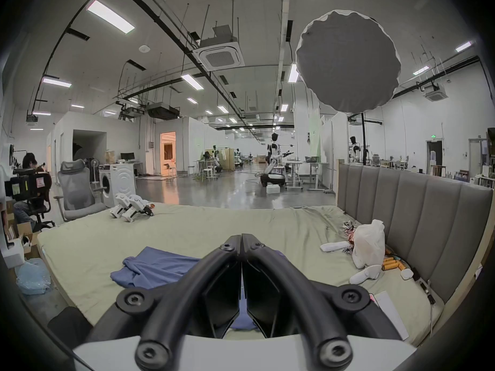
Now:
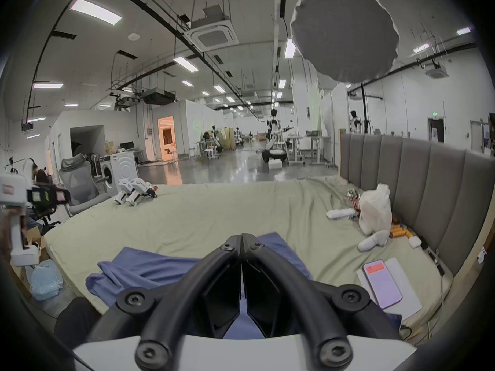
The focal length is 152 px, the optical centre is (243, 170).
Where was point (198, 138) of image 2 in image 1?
[199, 156]
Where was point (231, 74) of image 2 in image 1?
[235, 95]
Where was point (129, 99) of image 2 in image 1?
[134, 110]
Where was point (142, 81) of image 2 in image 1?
[148, 93]
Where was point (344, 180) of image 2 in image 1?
[340, 210]
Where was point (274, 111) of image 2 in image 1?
[275, 135]
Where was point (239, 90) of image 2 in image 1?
[242, 112]
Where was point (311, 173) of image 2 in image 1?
[308, 199]
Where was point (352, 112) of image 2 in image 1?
[352, 138]
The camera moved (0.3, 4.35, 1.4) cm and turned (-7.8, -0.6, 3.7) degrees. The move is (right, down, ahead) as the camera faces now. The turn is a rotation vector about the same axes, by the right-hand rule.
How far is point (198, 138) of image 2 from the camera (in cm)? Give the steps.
In image 1: (199, 156)
Lens distortion: small
Corrected for the turn = (199, 156) rotated by (7.8, 0.6, -3.7) degrees = (198, 138)
Shift in x = 198 − 198 = 0 px, too small to triangulate
Depth ≈ 750.5 cm
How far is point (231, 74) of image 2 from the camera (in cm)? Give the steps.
In image 1: (235, 95)
Lens distortion: too large to triangulate
Depth ≈ 756.8 cm
